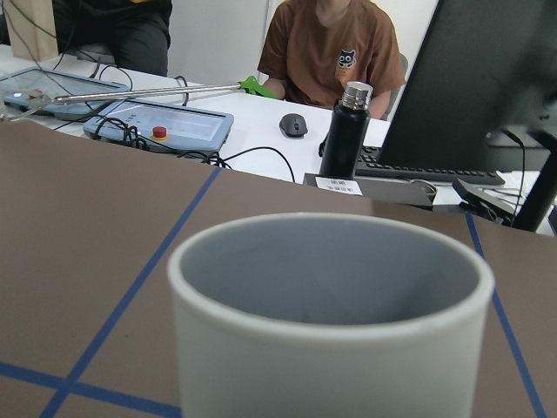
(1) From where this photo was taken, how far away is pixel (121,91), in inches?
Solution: It's 41.9 in away.
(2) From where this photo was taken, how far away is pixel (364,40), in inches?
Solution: It's 57.7 in away.
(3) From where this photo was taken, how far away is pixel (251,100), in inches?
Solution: It's 49.2 in away.
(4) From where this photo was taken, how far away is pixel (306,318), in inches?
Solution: It's 5.5 in away.
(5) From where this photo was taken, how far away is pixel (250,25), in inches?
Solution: It's 93.0 in away.
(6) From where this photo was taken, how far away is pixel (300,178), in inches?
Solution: It's 34.5 in away.
